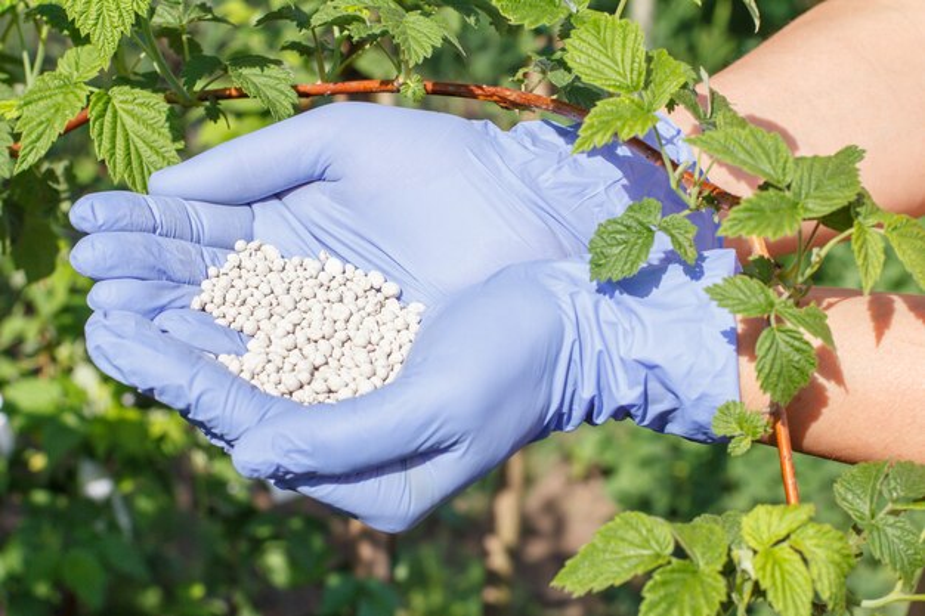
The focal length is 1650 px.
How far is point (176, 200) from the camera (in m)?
0.637
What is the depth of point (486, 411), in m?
0.576
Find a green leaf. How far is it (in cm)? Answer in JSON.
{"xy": [618, 554], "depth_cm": 49.7}
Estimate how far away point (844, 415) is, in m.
0.606
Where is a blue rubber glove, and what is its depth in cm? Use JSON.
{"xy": [464, 383], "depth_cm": 57.1}
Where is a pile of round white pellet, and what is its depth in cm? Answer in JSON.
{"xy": [308, 322], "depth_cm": 65.4}
